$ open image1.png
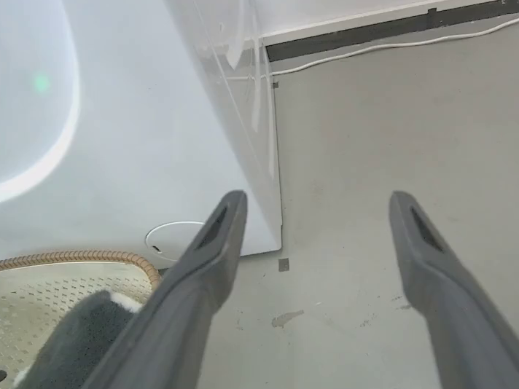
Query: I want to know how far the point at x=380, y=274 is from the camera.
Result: 19.5 inches.
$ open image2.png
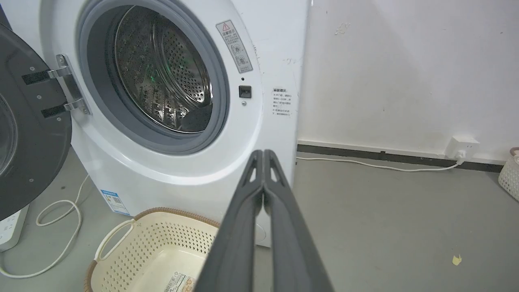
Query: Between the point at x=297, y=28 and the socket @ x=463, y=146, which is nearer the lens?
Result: The point at x=297, y=28.
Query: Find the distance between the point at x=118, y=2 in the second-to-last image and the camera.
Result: 9.6 inches.
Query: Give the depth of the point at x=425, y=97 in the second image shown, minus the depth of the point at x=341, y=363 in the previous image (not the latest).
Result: 11.9 inches.
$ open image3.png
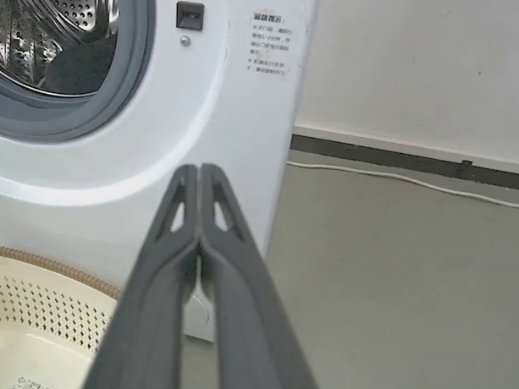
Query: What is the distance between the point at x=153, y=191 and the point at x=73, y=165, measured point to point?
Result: 4.3 inches.
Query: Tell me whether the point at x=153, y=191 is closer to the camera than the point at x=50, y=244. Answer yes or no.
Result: Yes.
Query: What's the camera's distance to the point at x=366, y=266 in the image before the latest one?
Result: 21.5 inches.
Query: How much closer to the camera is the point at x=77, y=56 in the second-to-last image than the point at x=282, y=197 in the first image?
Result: 8.5 inches.
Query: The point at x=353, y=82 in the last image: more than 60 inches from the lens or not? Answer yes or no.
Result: No.
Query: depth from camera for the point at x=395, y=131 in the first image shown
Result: 25.1 inches.
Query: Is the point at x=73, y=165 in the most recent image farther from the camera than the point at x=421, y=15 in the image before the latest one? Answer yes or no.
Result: No.
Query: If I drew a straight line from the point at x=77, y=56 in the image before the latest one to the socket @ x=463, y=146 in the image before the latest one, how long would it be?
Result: 50.6 inches.
